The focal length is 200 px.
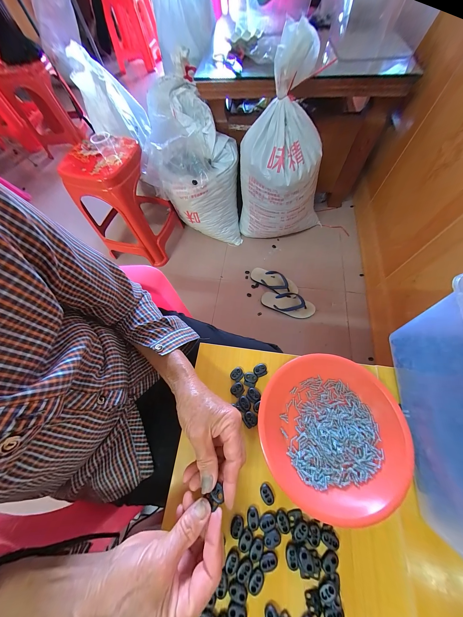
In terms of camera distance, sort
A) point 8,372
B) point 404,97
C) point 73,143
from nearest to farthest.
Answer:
1. point 8,372
2. point 404,97
3. point 73,143

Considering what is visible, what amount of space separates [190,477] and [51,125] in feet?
6.935

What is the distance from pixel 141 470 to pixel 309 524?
0.849ft

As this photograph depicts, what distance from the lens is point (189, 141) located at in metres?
0.777

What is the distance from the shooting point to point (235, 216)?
1.010 meters

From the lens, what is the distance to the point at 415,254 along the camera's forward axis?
0.634 m

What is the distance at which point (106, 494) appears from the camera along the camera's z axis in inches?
12.48

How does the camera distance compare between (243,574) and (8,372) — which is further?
(243,574)

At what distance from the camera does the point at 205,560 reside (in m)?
0.194

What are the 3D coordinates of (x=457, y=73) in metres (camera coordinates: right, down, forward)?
(0.617, -0.644, 0.540)

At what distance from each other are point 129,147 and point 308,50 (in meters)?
0.629

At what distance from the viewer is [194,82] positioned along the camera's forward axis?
73.5 centimetres

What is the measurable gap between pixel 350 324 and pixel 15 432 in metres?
0.956

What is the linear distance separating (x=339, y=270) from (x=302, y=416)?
813 mm

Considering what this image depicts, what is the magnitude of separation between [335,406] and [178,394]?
9.14 inches

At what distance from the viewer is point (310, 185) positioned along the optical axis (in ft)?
2.487

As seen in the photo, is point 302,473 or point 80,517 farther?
point 80,517

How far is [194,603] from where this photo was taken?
6.93 inches

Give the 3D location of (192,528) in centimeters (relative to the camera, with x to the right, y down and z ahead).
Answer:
(-4.0, 22.7, 20.4)

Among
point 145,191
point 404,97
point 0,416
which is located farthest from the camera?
point 145,191

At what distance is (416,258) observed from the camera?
2.084 feet

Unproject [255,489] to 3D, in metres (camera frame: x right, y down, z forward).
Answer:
(0.032, 0.243, 0.265)
